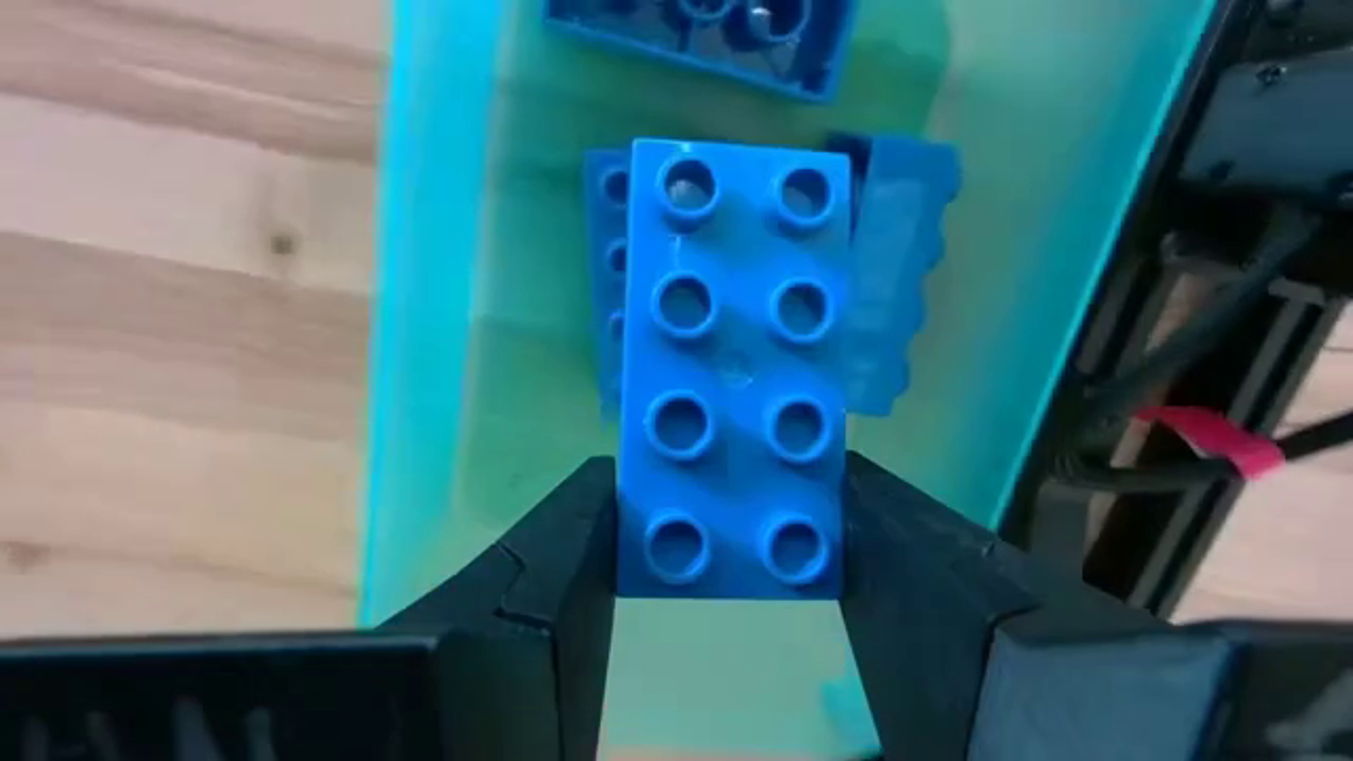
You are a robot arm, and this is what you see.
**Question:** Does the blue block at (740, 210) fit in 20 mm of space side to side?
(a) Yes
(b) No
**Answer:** (b) No

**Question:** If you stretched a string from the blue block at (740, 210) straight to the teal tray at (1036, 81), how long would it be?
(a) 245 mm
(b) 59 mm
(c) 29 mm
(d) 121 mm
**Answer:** (d) 121 mm

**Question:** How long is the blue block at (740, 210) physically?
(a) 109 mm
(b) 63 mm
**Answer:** (b) 63 mm

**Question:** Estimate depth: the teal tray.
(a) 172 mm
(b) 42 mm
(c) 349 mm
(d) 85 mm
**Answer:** (a) 172 mm

